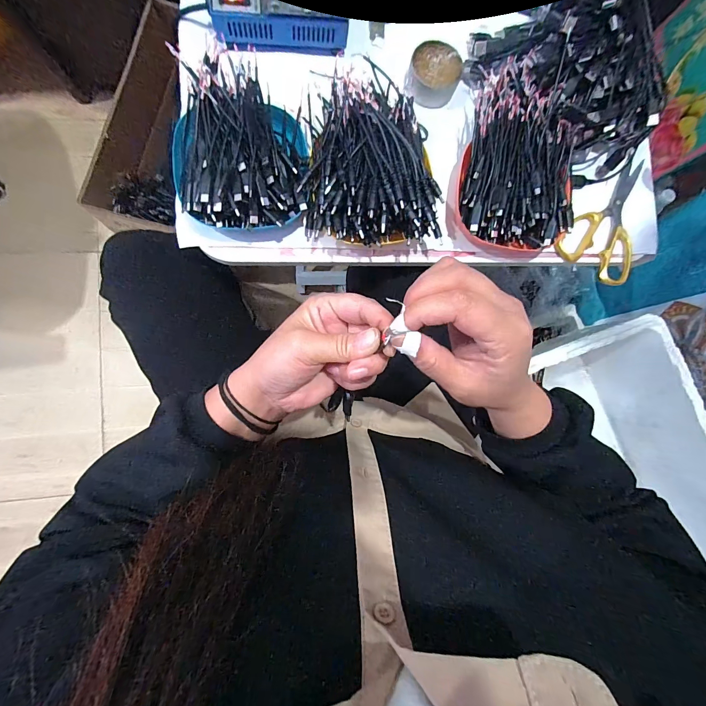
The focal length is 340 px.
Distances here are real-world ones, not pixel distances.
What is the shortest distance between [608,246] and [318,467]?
1.480 ft

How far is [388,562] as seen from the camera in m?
0.209

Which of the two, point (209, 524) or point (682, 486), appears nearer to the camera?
point (209, 524)

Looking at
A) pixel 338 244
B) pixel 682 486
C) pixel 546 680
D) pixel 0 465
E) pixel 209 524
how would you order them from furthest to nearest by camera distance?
pixel 0 465 → pixel 682 486 → pixel 338 244 → pixel 209 524 → pixel 546 680

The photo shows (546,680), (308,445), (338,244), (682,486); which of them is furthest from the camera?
(682,486)

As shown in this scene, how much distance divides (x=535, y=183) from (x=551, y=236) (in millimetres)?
61

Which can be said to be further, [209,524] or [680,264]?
[680,264]

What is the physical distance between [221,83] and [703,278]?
0.823 metres

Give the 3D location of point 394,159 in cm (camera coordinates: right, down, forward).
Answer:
(4.2, -19.8, 34.4)

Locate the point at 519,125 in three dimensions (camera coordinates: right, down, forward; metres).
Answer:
(0.181, -0.247, 0.365)

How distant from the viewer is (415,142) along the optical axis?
368mm

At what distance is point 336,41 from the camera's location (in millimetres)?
395

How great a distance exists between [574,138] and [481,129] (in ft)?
0.373

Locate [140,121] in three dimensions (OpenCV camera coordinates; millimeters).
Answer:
(-415, -452, 659)

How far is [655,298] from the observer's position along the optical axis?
69.7 cm

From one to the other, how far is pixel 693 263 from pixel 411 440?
2.225 feet

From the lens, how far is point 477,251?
41.6cm

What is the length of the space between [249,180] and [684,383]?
748 millimetres

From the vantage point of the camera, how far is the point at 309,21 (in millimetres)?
377

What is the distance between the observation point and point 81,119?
841 millimetres

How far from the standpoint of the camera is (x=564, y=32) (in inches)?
14.09

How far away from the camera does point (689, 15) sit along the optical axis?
65.2 cm
